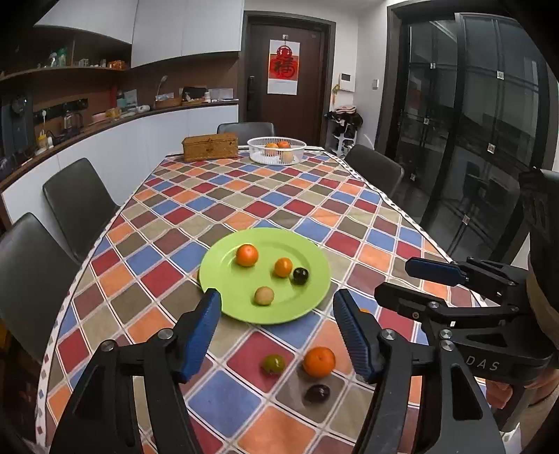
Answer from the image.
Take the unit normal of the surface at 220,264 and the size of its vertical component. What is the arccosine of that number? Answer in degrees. 21 degrees
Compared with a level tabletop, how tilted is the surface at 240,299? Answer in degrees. 18 degrees
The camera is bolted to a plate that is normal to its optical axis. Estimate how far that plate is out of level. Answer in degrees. 56 degrees
